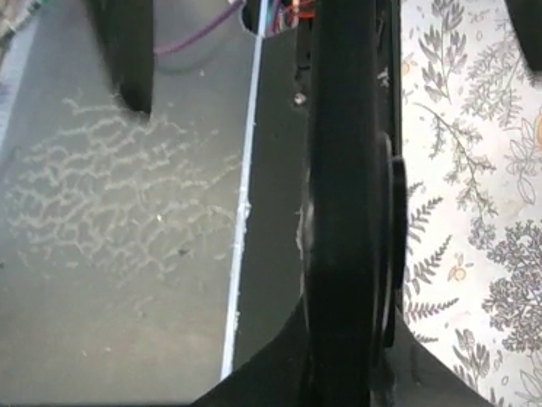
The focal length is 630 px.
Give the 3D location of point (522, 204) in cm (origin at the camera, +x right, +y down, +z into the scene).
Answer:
(15.9, 0.1, 38.3)

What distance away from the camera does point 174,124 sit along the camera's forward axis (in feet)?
1.946

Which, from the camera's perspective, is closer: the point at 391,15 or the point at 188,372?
the point at 188,372

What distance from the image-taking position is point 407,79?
1.553 ft

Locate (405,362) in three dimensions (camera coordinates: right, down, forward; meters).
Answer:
(0.021, 0.025, 0.095)

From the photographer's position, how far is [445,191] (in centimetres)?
41.6

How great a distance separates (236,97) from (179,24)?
0.143 metres

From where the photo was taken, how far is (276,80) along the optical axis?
54.4 cm

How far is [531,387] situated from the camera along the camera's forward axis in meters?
0.335

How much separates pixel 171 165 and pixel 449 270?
28.1 cm

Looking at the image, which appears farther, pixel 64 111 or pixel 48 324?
pixel 64 111

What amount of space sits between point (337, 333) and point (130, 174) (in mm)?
538

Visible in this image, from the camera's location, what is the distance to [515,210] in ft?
1.258

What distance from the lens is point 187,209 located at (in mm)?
538

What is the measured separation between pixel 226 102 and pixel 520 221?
28.8 cm

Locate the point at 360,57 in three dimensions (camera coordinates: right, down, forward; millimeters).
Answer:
(12, -20, 86)

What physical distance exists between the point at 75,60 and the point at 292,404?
71.2cm

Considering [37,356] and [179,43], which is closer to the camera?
[37,356]

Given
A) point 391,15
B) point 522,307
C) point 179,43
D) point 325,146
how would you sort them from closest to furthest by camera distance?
point 325,146 < point 522,307 < point 391,15 < point 179,43

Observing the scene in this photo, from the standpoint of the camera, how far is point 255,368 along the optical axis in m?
0.095

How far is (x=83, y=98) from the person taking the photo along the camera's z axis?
692 millimetres

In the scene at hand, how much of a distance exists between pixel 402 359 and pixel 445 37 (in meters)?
0.419

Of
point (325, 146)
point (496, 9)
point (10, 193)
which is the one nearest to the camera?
point (325, 146)
